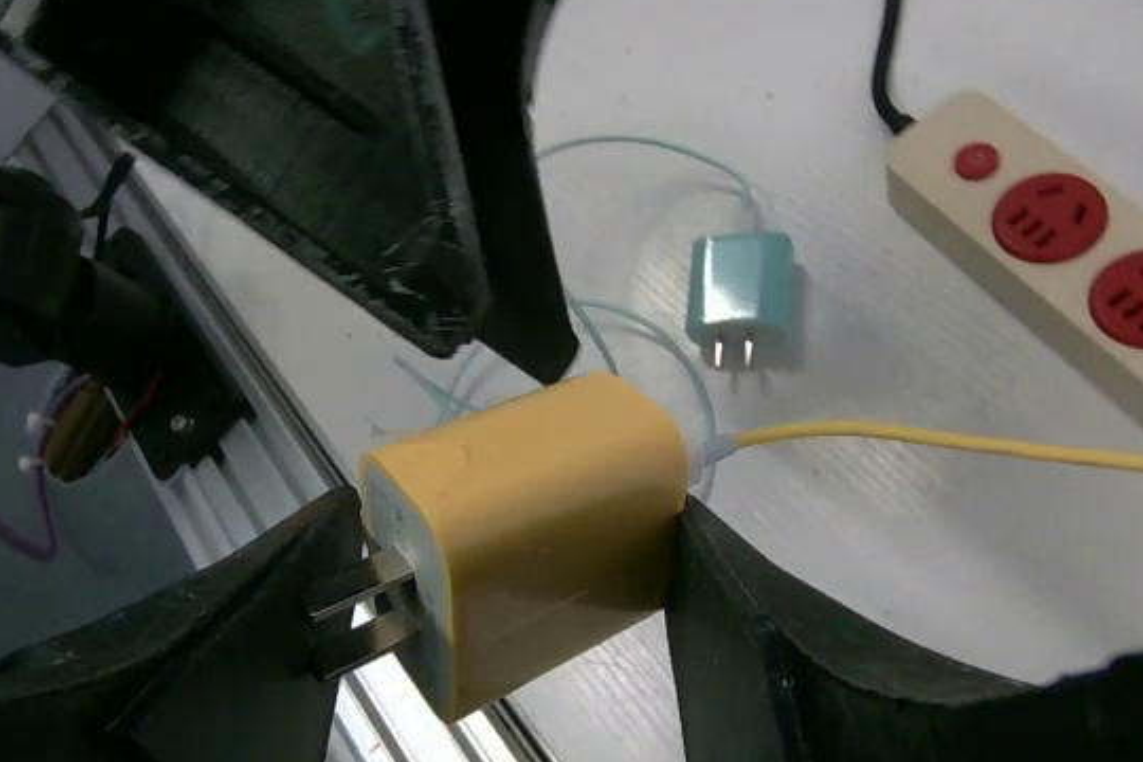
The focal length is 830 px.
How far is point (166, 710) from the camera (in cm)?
7.3
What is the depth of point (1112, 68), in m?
0.334
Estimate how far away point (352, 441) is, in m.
0.442
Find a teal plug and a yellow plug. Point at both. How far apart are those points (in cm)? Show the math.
Teal plug: at (744, 295), depth ≈ 34.2 cm
Yellow plug: at (542, 506), depth ≈ 11.3 cm
Gap in the image plane ≈ 10.3 cm
Depth gap = 34.2 - 11.3 = 22.9 cm
Distance = √(gap in the image plane² + depth gap²) = √(10.3² + 22.9²) = 25.1 cm
